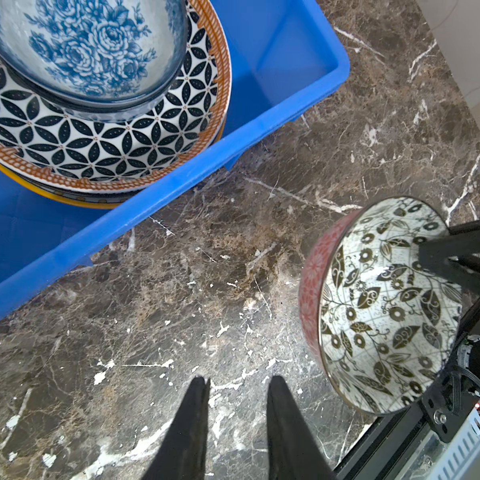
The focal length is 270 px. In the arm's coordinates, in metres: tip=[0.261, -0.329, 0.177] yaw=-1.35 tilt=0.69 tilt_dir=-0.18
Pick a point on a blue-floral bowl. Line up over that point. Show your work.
Blue-floral bowl: pixel (81, 50)
Going straight down, the gripper lands at: (178, 328)
Gap right in the image ≈ -0.084 m
Gap up in the image ≈ 0.196 m
Image right, in the arm's axes = (cos(yaw), sin(yaw)) = (cos(-1.35), sin(-1.35)) = (0.219, -0.976)
Image up, in the arm's axes = (-sin(yaw), cos(yaw)) = (0.976, 0.219)
Move = gap right * image right + gap up * image up = -0.084 * (0.219, -0.976) + 0.196 * (0.976, 0.219) = (0.173, 0.125) m
Target = tip + move = (0.261, -0.329) + (0.173, 0.125) = (0.434, -0.204) m
Distance to move = sqrt(0.173^2 + 0.125^2) = 0.213 m
Lined up to begin with (within 0.02 m)? 0.213 >= 0.02, so no
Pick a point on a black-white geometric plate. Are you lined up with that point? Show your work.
Black-white geometric plate: pixel (89, 141)
Going straight down, the gripper lands at: (178, 328)
Gap right in the image ≈ -0.079 m
Gap up in the image ≈ 0.144 m
Image right, in the arm's axes = (cos(yaw), sin(yaw)) = (cos(-1.35), sin(-1.35)) = (0.219, -0.976)
Image up, in the arm's axes = (-sin(yaw), cos(yaw)) = (0.976, 0.219)
Move = gap right * image right + gap up * image up = -0.079 * (0.219, -0.976) + 0.144 * (0.976, 0.219) = (0.123, 0.109) m
Target = tip + move = (0.261, -0.329) + (0.123, 0.109) = (0.384, -0.220) m
Distance to move = sqrt(0.123^2 + 0.109^2) = 0.164 m
Lined up (within 0.02 m)? 0.164 >= 0.02, so no
